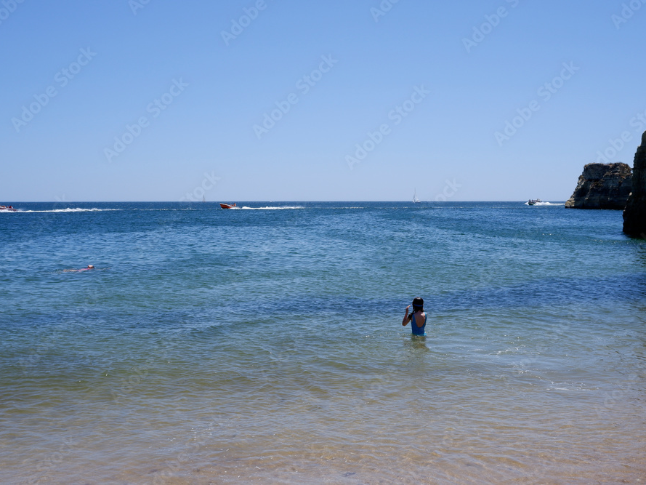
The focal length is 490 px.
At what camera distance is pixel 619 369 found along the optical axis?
352 inches

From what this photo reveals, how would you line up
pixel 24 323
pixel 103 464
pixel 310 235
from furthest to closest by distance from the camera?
1. pixel 310 235
2. pixel 24 323
3. pixel 103 464

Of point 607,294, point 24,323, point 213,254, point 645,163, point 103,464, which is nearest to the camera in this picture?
point 103,464

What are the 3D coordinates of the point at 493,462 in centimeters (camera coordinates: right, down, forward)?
(197, 255, 563)

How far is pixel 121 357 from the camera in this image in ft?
34.2

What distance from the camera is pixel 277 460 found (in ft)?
19.2

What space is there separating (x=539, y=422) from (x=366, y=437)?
2448 millimetres

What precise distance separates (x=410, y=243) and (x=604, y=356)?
28.4 meters

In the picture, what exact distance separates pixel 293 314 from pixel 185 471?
28.9 ft

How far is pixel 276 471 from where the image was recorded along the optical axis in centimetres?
558

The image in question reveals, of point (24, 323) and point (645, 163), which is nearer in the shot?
point (24, 323)

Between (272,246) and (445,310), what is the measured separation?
23.1m

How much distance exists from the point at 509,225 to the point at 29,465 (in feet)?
207

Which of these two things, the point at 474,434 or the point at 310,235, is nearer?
the point at 474,434

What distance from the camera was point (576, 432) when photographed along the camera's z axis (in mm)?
6362

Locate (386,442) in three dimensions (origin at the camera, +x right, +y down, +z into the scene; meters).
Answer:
(0.82, 2.55, 6.25)

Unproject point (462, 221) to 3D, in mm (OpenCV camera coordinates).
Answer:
(21447, -3231, 74844)

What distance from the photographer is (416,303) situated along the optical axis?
11.5m

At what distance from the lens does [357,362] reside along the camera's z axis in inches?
383

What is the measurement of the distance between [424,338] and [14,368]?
335 inches

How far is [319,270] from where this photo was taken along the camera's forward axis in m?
23.3

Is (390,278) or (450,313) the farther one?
(390,278)

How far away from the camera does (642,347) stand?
406 inches
